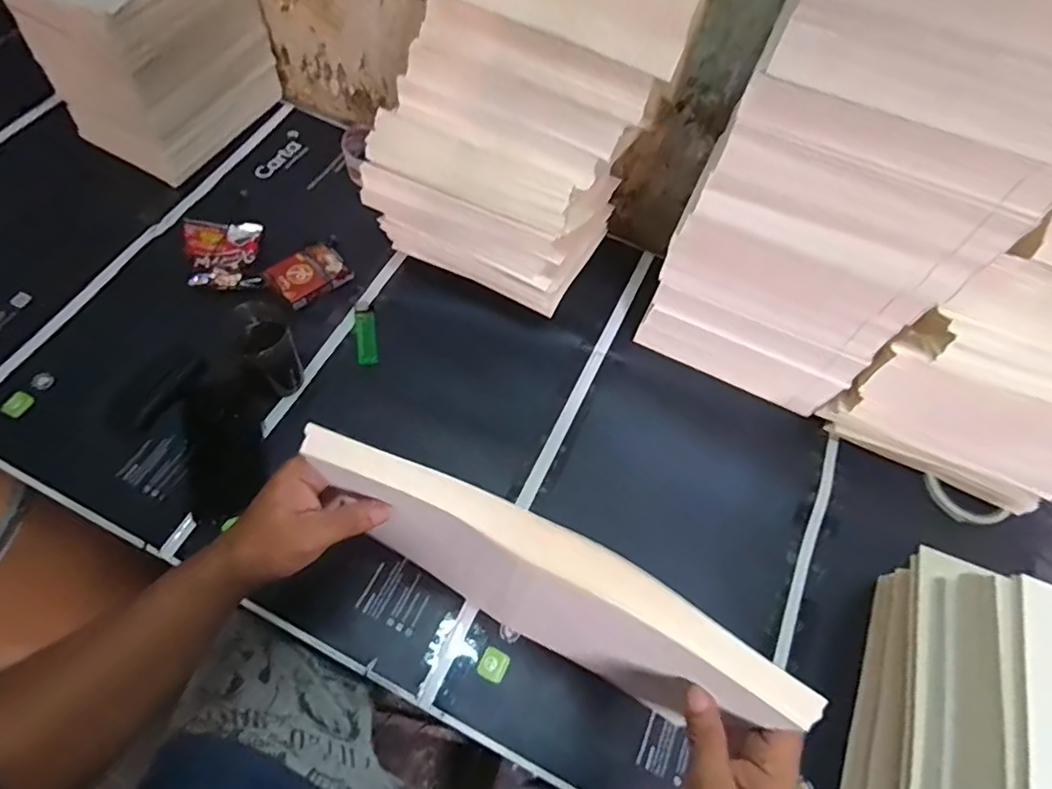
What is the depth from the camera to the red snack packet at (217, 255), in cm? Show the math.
Edges: (181, 234), (263, 234)
Physical span parallel to the image plane ≈ 9.9 cm
Span in the image = 263 - 181 = 82 px
Focal length ≈ 560 px
Depth = focal length · physical span / span in the image = 560 · 9.9 / 82 = 67.6 cm
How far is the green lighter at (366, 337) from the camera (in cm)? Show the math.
Edges: (362, 309), (368, 366)
Physical span parallel to the image plane ≈ 6.8 cm
Span in the image = √((368 - 362)² + (366 - 309)²) = 57 px
Depth = focal length · physical span / span in the image = 560 · 6.8 / 57 = 66.8 cm
